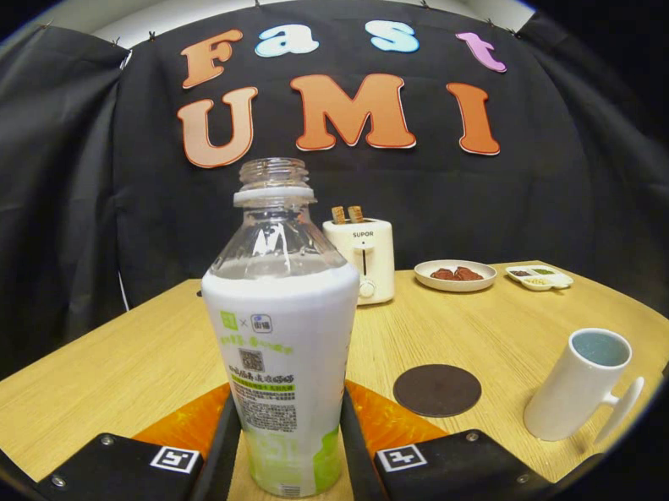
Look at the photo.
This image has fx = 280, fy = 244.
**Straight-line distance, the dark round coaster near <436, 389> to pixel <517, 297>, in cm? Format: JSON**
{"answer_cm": 32}

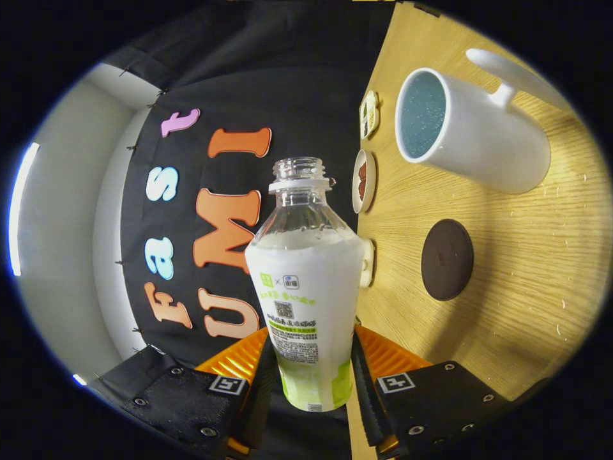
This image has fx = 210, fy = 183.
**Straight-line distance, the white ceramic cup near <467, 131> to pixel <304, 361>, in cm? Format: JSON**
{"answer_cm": 15}

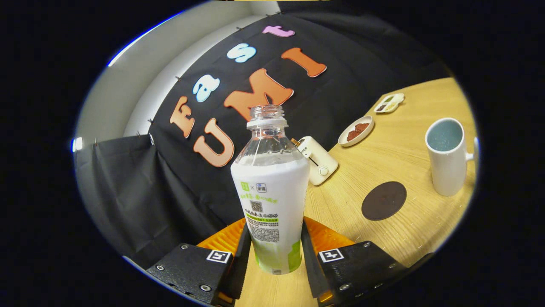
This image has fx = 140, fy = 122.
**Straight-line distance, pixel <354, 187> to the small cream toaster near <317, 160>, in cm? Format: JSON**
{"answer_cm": 15}

